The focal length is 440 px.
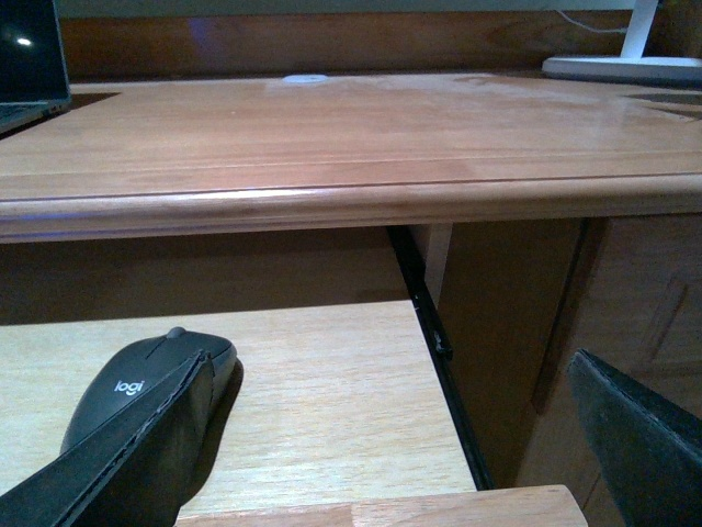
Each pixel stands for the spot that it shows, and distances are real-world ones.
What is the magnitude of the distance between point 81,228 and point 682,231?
0.377m

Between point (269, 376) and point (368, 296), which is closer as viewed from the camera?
point (269, 376)

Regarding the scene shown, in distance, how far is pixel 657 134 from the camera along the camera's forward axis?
1.143ft

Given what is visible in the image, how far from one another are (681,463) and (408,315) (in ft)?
0.670

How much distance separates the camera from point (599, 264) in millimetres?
304

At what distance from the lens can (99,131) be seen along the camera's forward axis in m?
0.373

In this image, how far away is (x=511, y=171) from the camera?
0.269 metres

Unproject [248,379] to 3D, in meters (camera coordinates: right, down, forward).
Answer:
(-0.054, 0.058, 0.229)

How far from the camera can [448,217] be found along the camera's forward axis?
260mm

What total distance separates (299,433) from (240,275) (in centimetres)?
14.9

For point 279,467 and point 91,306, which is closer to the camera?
point 279,467

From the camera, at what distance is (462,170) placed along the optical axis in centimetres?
27.1

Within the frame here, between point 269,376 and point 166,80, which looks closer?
point 269,376

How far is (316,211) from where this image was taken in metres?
0.248

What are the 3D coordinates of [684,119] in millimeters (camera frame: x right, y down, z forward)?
(303, -136, 393)

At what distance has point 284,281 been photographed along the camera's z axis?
0.309 m

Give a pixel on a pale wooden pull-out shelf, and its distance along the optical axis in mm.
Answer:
(318, 384), 225 mm

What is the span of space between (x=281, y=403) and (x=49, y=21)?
443 millimetres

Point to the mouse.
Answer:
(132, 387)
